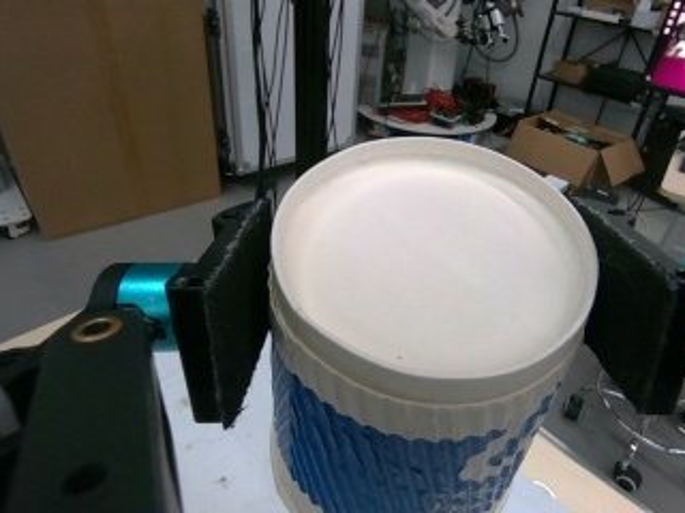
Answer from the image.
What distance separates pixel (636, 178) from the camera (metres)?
2.52 m.

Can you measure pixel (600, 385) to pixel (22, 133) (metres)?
2.11 m.

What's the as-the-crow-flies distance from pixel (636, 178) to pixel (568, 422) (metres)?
1.83 m.

